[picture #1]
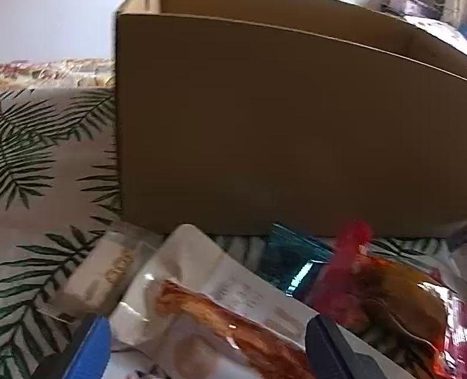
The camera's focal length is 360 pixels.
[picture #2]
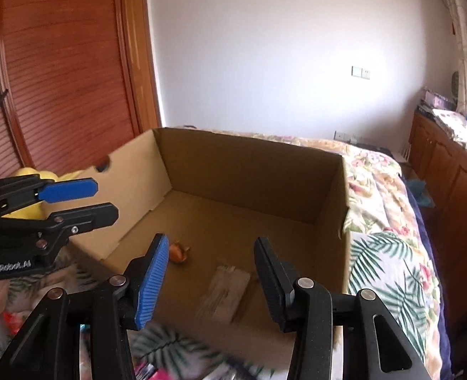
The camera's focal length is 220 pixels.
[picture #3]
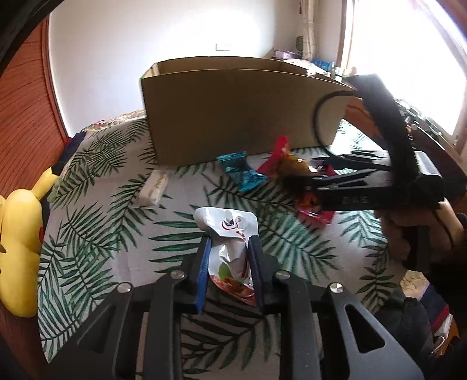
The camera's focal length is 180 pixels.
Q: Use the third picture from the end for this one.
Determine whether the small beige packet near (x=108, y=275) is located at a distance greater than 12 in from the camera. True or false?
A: False
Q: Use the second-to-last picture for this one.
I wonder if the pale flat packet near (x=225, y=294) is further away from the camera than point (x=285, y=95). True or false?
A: False
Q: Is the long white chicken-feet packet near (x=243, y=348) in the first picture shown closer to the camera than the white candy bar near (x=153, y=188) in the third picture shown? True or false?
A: True
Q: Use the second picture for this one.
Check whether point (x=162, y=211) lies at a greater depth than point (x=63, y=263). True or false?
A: True
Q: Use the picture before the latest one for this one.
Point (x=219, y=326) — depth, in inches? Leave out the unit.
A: 7.5
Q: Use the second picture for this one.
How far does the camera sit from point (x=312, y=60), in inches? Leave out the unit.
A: 57.5
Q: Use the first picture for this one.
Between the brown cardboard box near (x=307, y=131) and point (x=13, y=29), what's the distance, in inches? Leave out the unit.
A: 81.0
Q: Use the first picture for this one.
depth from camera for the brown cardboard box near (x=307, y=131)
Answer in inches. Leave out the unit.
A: 6.5
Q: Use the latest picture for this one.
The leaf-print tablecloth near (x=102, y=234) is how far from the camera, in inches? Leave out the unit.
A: 5.8
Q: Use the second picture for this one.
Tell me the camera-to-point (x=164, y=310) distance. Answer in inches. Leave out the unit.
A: 8.4
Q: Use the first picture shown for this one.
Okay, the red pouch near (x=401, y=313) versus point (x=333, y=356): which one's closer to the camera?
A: point (x=333, y=356)
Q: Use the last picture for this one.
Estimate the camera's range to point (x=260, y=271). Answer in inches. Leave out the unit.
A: 3.2
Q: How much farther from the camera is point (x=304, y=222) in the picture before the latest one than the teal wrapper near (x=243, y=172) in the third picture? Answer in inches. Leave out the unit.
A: 5.0
